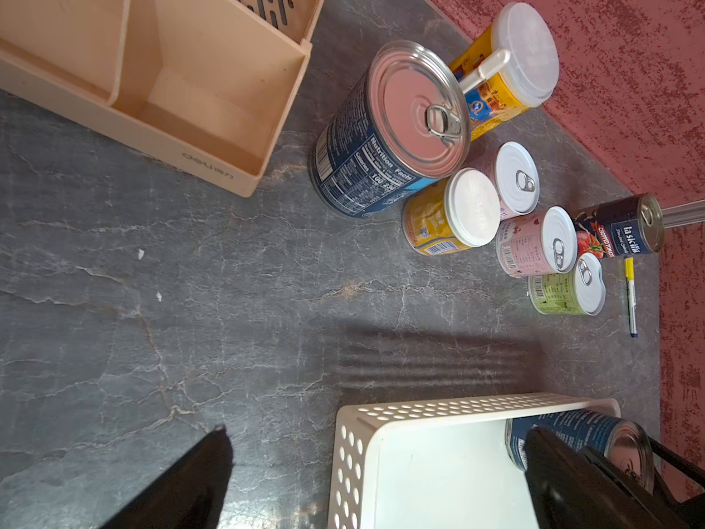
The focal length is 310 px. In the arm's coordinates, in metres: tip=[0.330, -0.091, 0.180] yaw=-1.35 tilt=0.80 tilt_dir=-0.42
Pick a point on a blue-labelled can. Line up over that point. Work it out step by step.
Blue-labelled can: at (562, 422)
Spot straight below the gripper: (263, 368)
Offset right in the picture ~ 0.289 m
Offset up in the picture ~ -0.067 m
Picture right, in the arm's axes = (cos(yaw), sin(yaw)) = (cos(-1.35), sin(-1.35)) = (0.219, -0.976)
Picture up, in the arm's axes = (-sin(yaw), cos(yaw)) = (0.976, 0.219)
Move = offset right * picture right + offset up * picture up = 0.289 * (0.219, -0.976) + (-0.067) * (0.976, 0.219) = (-0.002, -0.297) m
New position = tip + move = (0.330, -0.091) + (-0.002, -0.297) = (0.328, -0.388) m
Length of the move = sqrt((-0.002)**2 + (-0.297)**2) = 0.297 m
Already lined up (within 0.02 m)? 0.297 >= 0.02, so no
